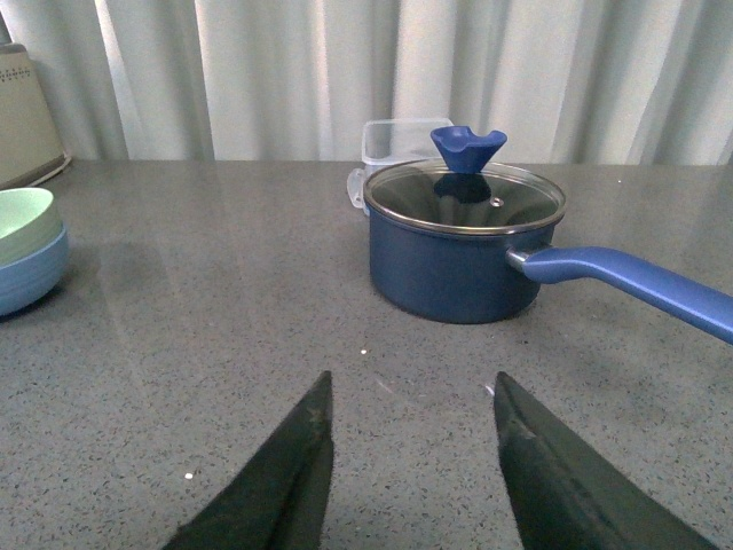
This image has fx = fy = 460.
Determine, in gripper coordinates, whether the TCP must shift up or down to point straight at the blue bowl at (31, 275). down
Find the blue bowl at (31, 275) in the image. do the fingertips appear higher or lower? lower
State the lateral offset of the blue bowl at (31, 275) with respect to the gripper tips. left by 10.9 inches
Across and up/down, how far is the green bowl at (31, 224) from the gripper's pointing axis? left by 10.8 inches and down by 2.8 inches
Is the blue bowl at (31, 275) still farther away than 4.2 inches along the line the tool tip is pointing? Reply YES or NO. YES
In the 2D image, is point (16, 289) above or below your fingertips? above
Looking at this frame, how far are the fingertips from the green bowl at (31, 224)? 15.0 inches
